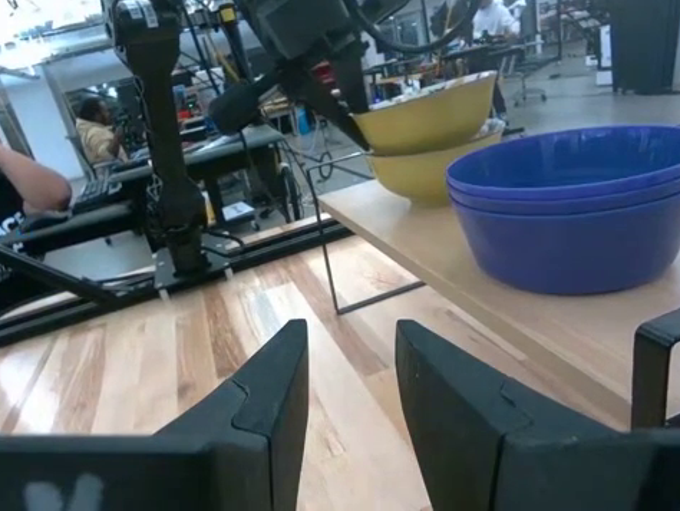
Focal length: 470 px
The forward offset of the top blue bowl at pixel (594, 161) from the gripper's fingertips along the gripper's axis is 18.0 cm.
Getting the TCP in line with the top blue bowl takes 16.0 cm to the right and 1.2 cm up.
